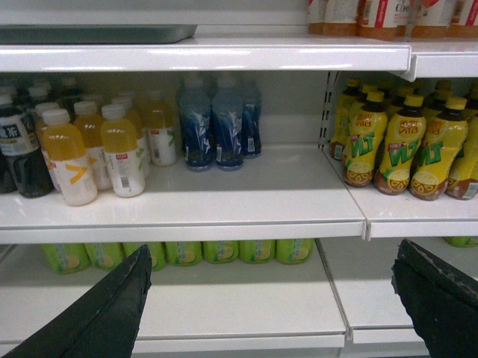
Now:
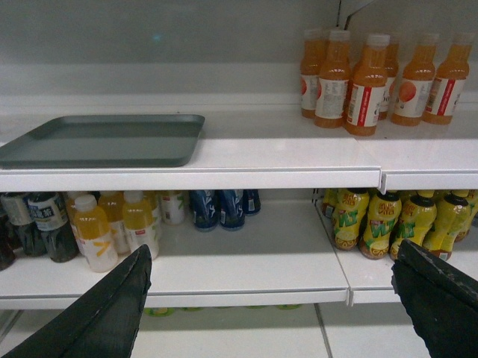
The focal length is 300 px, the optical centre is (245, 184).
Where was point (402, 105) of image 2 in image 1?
[425, 12]
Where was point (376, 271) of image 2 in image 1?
[395, 206]
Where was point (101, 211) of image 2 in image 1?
[76, 130]
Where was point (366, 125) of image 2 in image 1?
[385, 26]
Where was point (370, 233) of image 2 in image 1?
[389, 162]
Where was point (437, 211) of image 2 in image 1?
[468, 130]
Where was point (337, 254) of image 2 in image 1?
[349, 190]
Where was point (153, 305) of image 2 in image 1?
[136, 239]
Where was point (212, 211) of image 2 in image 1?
[206, 146]
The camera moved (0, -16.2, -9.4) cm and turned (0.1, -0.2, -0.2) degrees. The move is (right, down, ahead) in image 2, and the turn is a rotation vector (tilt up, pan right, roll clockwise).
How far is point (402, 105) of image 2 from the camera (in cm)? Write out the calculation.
Match in image 1: (425, 12)
Lens distortion: small
Without the rotation = (425, 12) rotated by (-0.1, 0.2, 0.2) degrees = (427, 13)
Disparity in y = 13 − 105 = -92 px
Pixels from centre = 13 − 184 = -171 px
Depth = (focal length × move down − pixels from centre × move ahead) / disparity = (300 × (-16.2) − (-171) × (-9.4)) / (-92) = (-4860 − 1607.4) / (-92) = -6467.4 / (-92) = 70.3 cm
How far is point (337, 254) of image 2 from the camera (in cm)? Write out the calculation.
Match in image 1: (349, 190)
Lens distortion: small
Without the rotation = (349, 190) rotated by (-0.1, 0.2, 0.2) degrees = (350, 191)
Disparity in y = 191 − 254 = -63 px
Pixels from centre = 191 − 184 = 7 px
Depth = (focal length × move down − pixels from centre × move ahead) / disparity = (300 × (-16.2) − 7 × (-9.4)) / (-63) = (-4860 − (-65.8)) / (-63) = -4794.2 / (-63) = 76.1 cm
